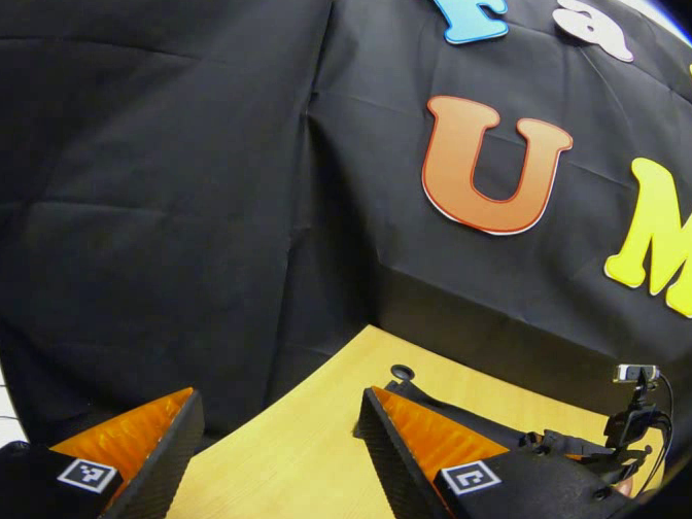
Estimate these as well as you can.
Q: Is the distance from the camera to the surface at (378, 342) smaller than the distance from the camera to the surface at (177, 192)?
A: nope
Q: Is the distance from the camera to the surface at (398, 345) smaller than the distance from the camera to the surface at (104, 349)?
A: nope
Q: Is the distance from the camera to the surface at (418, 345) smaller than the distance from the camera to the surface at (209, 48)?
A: nope
